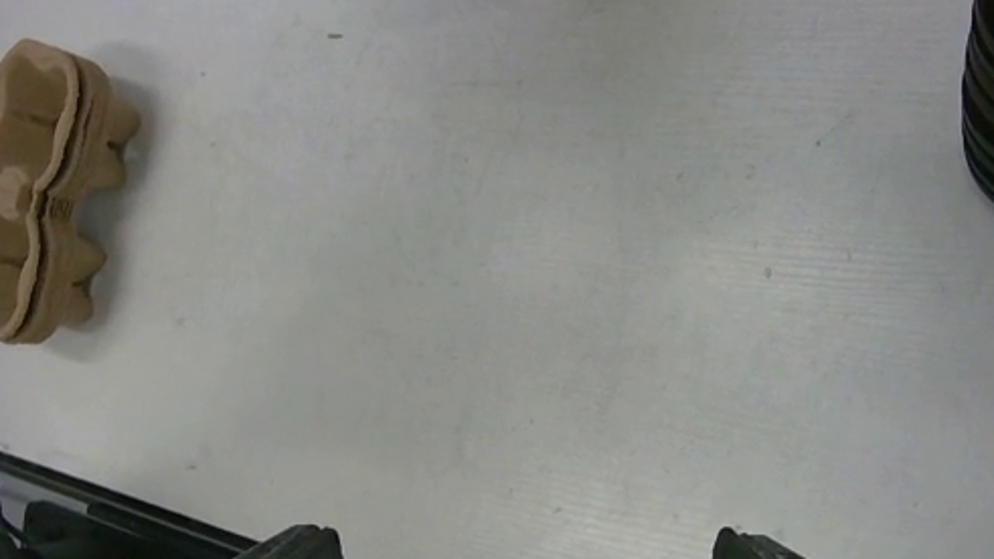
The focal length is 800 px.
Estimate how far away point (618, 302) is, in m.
0.441
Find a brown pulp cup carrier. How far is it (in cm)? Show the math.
Pixel: (55, 128)
Edge pixels: (6, 340), (77, 57)
Apparent size = √((77 - 6)² + (340 - 57)²) = 292 px
Physical size ≈ 20.7 cm
Distance = focal length × physical size / apparent size = 800 × 20.7 / 292 = 56.7 cm
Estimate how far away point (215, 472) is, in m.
0.571
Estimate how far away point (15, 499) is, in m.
0.659
